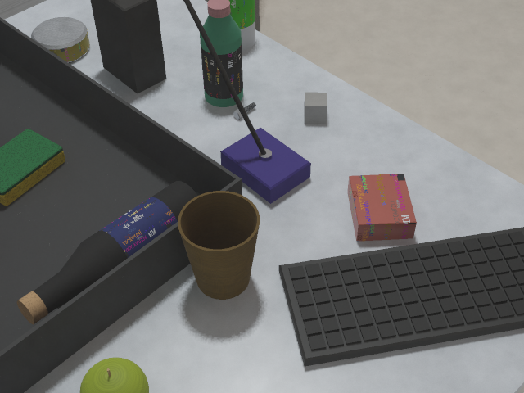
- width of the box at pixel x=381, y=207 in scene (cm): 7.3
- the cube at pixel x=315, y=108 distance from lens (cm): 106.0
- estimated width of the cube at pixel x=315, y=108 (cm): 3.1
